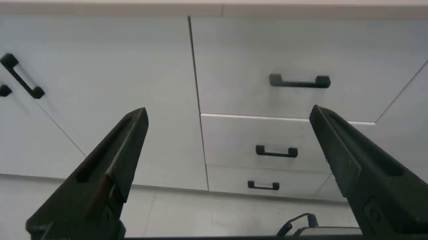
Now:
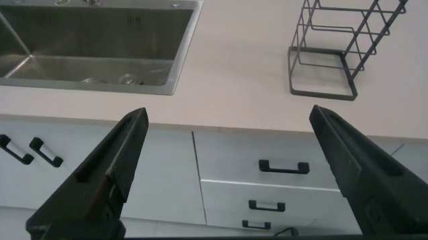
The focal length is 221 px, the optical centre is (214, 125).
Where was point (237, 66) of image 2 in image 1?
out of view
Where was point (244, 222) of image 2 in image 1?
[249, 183]
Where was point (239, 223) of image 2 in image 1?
[244, 184]
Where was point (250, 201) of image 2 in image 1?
[257, 146]
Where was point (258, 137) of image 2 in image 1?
[269, 24]
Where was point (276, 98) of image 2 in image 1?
out of view
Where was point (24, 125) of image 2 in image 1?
out of view
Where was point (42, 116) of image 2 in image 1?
out of view
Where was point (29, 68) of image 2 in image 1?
hidden
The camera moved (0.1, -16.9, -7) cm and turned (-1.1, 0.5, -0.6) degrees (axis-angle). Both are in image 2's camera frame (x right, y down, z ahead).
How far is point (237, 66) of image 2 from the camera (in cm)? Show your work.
Same point in image 1: out of view, so can't triangulate
Estimated depth ≈ 44.5 cm
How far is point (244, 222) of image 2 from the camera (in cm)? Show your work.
Same point in image 1: (249, 183)
Lens distortion: small
Corrected for the turn = (249, 183) rotated by (1.1, -0.5, 0.6) degrees = (246, 179)
Parallax in y = 179 − 222 = -43 px
Pixels from centre = 179 − 125 = 54 px
Depth = (focal length × move down − pixels from centre × move ahead) ÷ parallax = (221 × (-16.9) − 54 × (-7)) ÷ (-43) = (-3734.9 − (-378)) ÷ (-43) = -3356.9 ÷ (-43) = 78.1 cm
